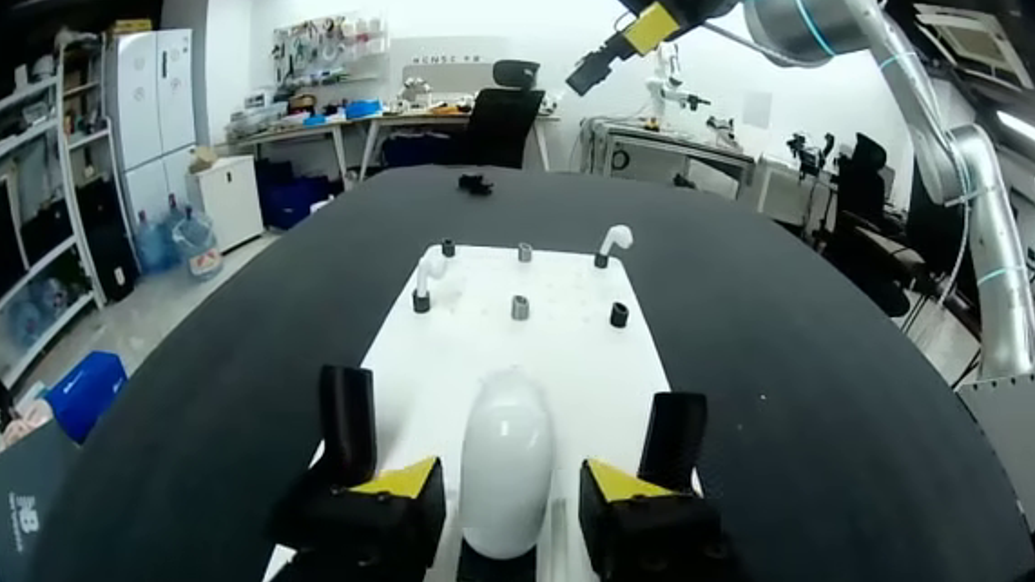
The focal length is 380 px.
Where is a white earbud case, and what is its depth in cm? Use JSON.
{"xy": [508, 461], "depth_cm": 8.6}
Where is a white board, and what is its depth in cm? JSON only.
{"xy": [564, 352], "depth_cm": 20.5}
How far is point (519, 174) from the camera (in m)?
0.590
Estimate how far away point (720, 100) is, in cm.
234.7
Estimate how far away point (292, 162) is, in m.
2.642
